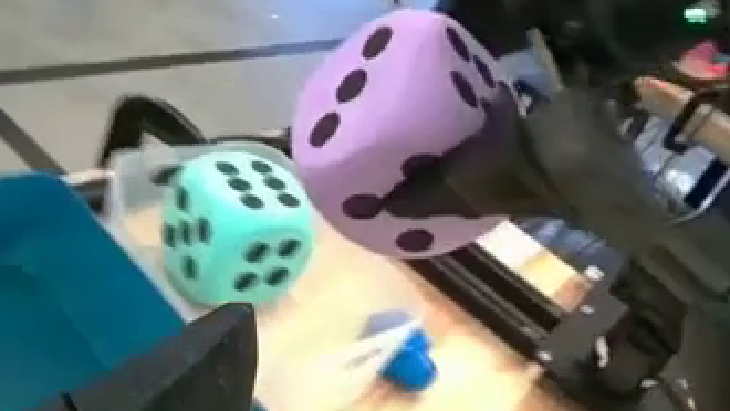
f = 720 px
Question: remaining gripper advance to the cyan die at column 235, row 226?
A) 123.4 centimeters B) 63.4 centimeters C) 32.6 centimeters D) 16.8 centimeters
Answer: C

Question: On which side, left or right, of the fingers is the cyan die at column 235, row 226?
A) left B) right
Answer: A

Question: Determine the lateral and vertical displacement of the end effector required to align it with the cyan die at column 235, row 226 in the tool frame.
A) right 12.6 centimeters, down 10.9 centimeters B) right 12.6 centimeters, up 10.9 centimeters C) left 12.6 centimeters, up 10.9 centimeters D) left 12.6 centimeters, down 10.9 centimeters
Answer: D

